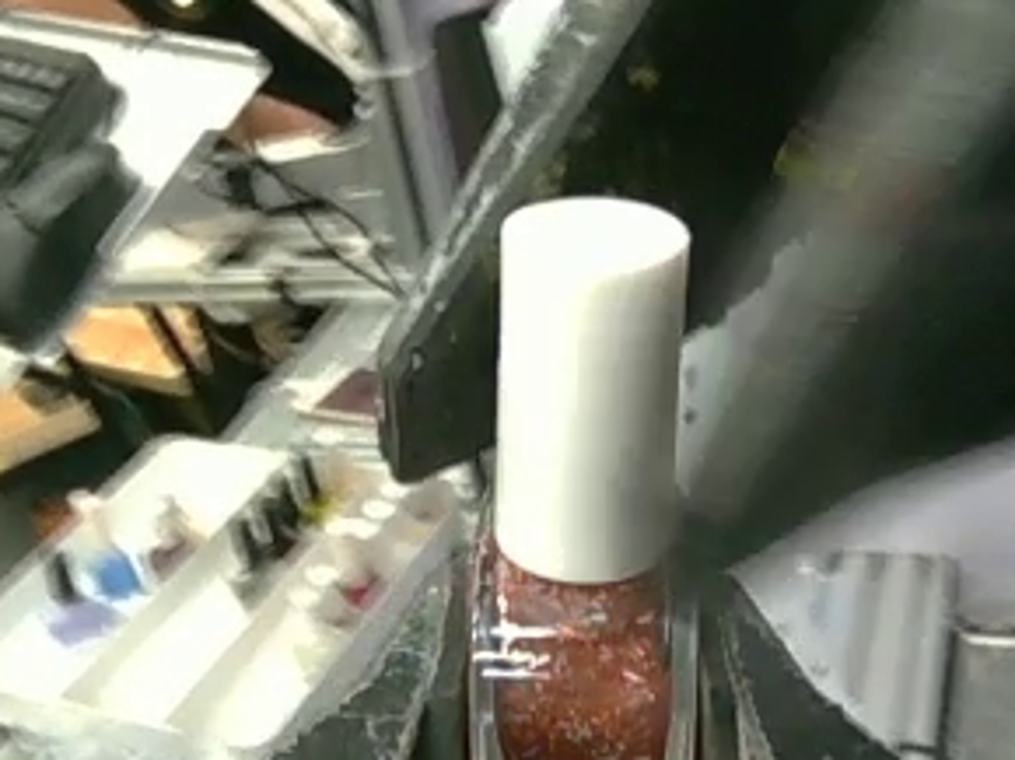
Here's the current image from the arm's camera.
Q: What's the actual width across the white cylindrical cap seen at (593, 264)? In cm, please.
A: 1.5
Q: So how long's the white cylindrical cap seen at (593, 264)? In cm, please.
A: 3.3
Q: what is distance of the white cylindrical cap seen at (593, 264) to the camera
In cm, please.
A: 10.6
